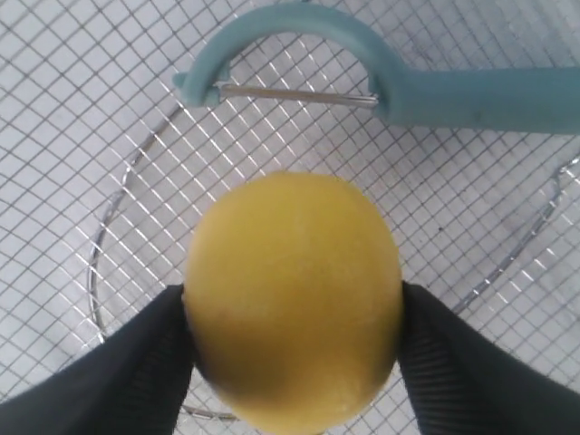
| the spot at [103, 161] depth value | 153 millimeters |
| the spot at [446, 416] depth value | 87 millimeters |
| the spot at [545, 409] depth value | 65 millimeters |
